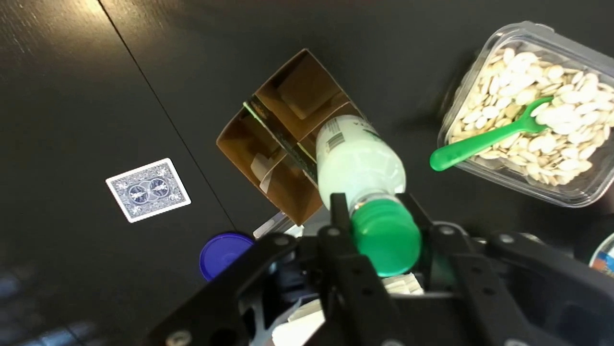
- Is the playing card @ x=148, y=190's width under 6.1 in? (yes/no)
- yes
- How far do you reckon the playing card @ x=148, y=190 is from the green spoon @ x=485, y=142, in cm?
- 39.8 cm
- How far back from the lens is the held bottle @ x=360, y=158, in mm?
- 197 mm
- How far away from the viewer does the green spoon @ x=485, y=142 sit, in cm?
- 34.8 cm
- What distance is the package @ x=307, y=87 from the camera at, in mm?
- 398 mm
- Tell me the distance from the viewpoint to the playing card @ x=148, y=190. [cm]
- 45.2 cm
